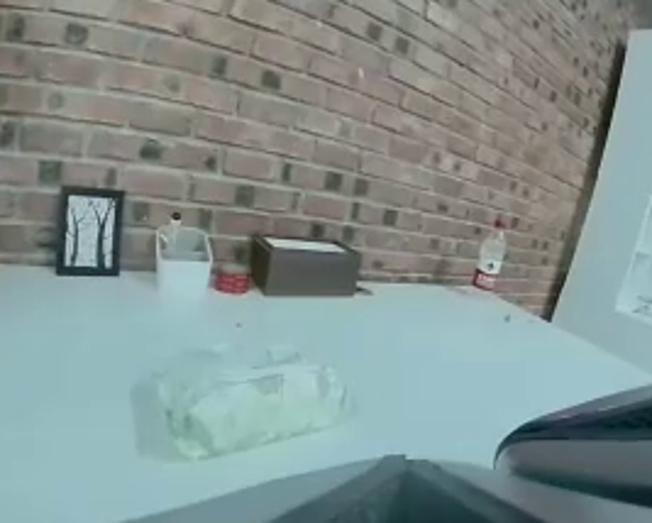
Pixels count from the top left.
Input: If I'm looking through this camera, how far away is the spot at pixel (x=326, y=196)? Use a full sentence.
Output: The spot at pixel (x=326, y=196) has a depth from the camera of 832 millimetres.
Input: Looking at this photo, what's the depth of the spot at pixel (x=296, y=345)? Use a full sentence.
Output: Looking through the camera, the spot at pixel (x=296, y=345) is about 536 millimetres away.
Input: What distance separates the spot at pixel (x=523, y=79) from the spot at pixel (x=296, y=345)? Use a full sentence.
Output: The actual distance between the spot at pixel (x=523, y=79) and the spot at pixel (x=296, y=345) is close to 1044 millimetres.
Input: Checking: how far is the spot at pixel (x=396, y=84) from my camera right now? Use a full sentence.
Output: In this image, the depth of the spot at pixel (x=396, y=84) is roughly 814 millimetres.
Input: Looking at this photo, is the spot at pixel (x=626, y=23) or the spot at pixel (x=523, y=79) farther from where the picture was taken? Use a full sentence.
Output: Comparing the spot at pixel (x=523, y=79) and the spot at pixel (x=626, y=23), the more distant object is the spot at pixel (x=626, y=23).
